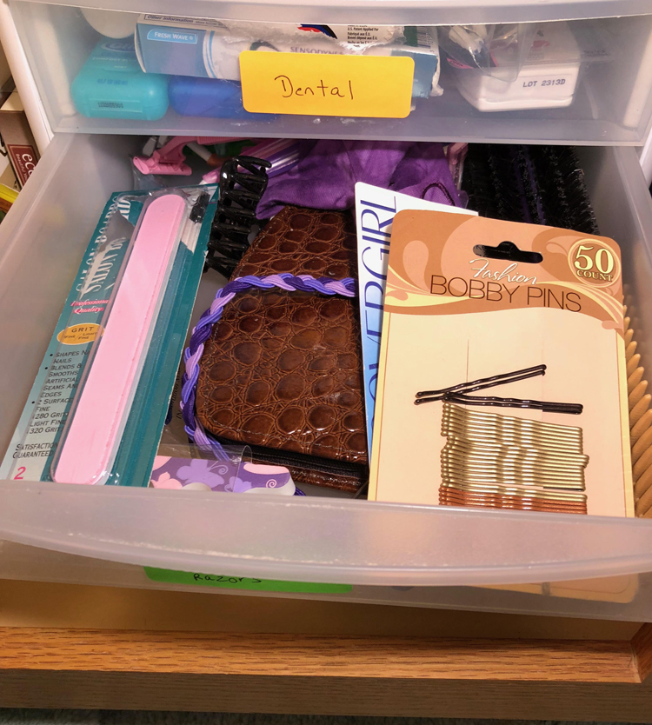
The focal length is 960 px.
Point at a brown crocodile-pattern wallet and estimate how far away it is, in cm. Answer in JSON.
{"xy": [292, 355], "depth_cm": 42.5}
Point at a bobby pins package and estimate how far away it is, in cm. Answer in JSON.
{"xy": [502, 368], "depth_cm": 39.4}
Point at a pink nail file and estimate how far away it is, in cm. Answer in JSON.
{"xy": [120, 348], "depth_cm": 41.0}
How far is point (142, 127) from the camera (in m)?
0.426
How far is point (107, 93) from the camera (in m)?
0.416
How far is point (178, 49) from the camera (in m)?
0.404
